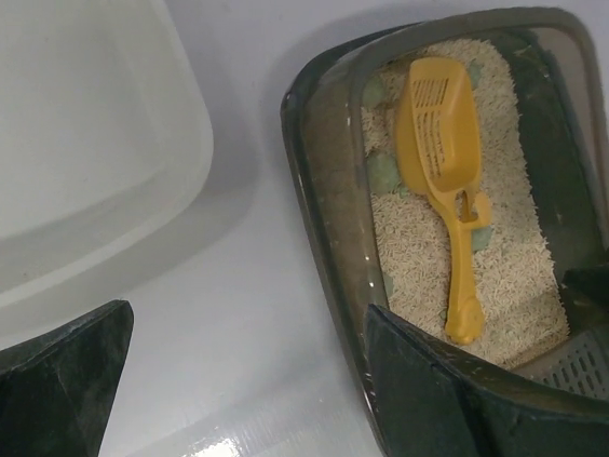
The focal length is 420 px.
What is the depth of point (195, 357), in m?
0.347
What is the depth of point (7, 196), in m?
0.317
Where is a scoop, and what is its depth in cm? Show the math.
Pixel: (437, 130)
Opposite edges: (424, 59), (469, 343)
Apparent span = sqrt((469 - 424)**2 + (343 - 59)**2) = 288 px
True span ~ 23.8 cm
Depth = focal length * true span / apparent span = 420 * 23.8 / 288 = 34.7 cm
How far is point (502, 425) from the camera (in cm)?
6.8
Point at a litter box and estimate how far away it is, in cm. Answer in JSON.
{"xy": [545, 49], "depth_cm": 34.1}
